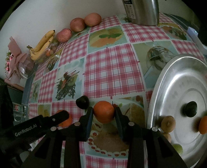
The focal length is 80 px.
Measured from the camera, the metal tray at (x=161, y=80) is 8.9 centimeters away.
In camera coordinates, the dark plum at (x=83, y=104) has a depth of 14.0 centimeters.
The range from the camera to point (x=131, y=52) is 15.5 centimeters.
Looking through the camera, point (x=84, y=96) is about 14.4 centimeters away.
